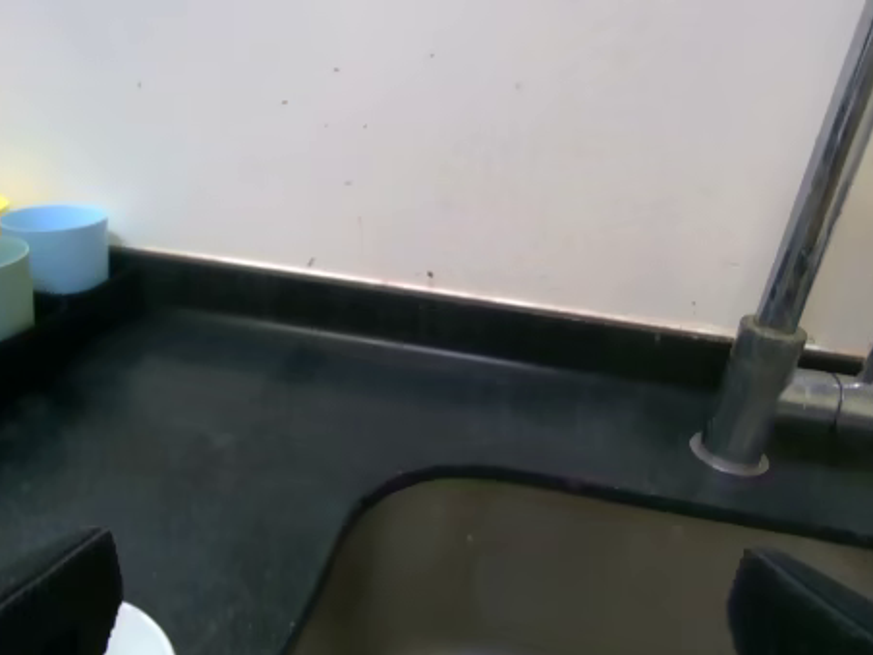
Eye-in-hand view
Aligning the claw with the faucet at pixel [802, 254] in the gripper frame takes 19.9 centimetres right and 4.2 centimetres down.
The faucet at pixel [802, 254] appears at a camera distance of 34.6 centimetres.
